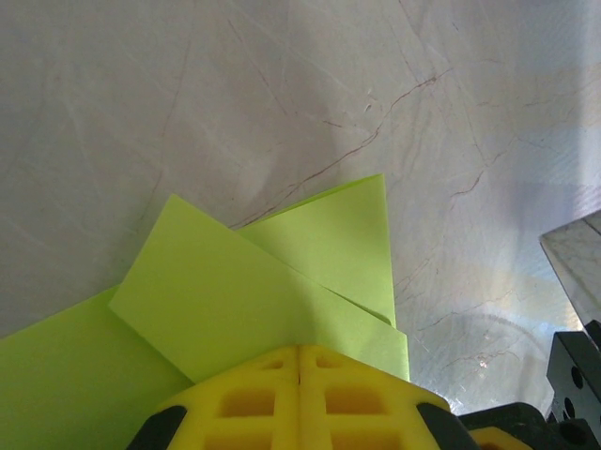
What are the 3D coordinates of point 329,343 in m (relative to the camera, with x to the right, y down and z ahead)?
(0.009, 0.031, 0.097)

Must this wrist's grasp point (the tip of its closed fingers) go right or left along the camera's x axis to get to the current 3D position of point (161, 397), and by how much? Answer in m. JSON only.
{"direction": "left", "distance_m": 0.026}

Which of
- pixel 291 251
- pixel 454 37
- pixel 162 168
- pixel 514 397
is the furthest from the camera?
pixel 514 397

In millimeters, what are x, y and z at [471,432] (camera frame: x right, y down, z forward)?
(53, 62, 110)

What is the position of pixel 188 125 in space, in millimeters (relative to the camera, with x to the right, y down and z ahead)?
(-20, -19, 68)

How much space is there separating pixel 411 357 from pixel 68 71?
13.4 centimetres

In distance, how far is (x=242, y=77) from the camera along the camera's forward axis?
0.075 meters

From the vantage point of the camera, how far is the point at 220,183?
0.074m

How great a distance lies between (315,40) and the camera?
86 mm

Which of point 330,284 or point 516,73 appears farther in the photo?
point 516,73

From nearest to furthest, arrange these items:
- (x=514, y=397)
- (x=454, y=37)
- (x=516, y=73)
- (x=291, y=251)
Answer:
(x=291, y=251) → (x=454, y=37) → (x=516, y=73) → (x=514, y=397)

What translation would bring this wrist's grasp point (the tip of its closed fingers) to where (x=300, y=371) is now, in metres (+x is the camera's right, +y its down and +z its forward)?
(0.000, -0.005, -0.017)

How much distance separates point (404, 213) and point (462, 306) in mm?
69

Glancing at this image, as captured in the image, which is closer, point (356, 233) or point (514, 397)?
point (356, 233)

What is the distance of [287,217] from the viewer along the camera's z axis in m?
0.086

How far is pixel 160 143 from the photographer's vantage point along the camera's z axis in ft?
0.214

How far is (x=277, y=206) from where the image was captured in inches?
3.34

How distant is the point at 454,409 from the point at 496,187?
0.347 feet

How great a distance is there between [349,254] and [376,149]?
32mm

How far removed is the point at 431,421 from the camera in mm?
59

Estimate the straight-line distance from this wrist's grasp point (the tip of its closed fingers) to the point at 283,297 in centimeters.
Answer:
2.1

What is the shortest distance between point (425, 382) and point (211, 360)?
0.108 metres

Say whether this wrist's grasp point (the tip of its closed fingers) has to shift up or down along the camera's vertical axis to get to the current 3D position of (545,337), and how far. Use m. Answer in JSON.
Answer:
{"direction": "down", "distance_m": 0.048}

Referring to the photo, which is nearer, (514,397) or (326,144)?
(326,144)

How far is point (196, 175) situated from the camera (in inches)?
2.78

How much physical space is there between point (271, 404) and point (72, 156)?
0.186ft

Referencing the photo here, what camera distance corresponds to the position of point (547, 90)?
0.202 meters
